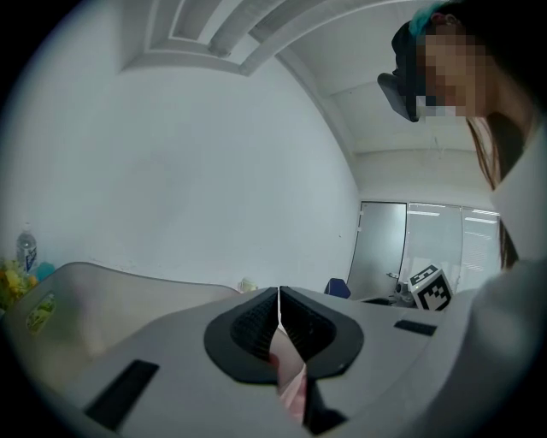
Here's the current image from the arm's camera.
> What is the depth value of the spot at pixel (360,231)?
A) 2.38 meters B) 3.83 meters C) 9.86 meters D) 6.14 meters
A) 2.38 meters
> The spot at pixel (328,233): more than 2 meters from the lens or not?
A) No B) Yes
A) No
> Which lies at the greater depth: the spot at pixel (214,168) or the spot at pixel (381,246)?
A) the spot at pixel (214,168) B) the spot at pixel (381,246)
B) the spot at pixel (381,246)
> Could you figure out which of the spot at pixel (175,229) and the spot at pixel (339,217) is farther away?
A) the spot at pixel (339,217) B) the spot at pixel (175,229)
A) the spot at pixel (339,217)
